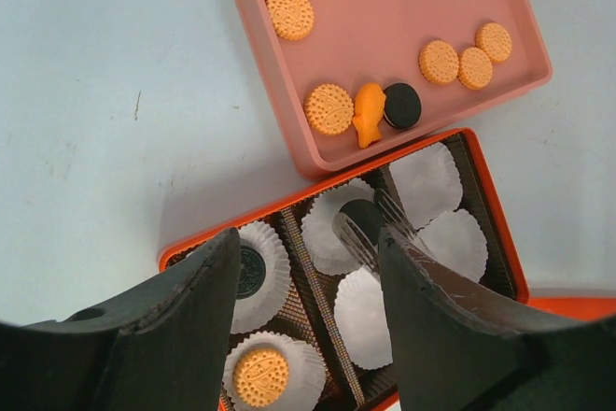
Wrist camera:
If every pixel's x is replaced by the image width minus x, which side of the black cookie @ column 402, row 102 does the orange cookie @ column 289, row 8 land on, left or right?

right

If this photo were mirrored horizontally, which would appear on the right, the orange cookie @ column 289, row 8 or the black cookie @ column 402, row 102?

the orange cookie

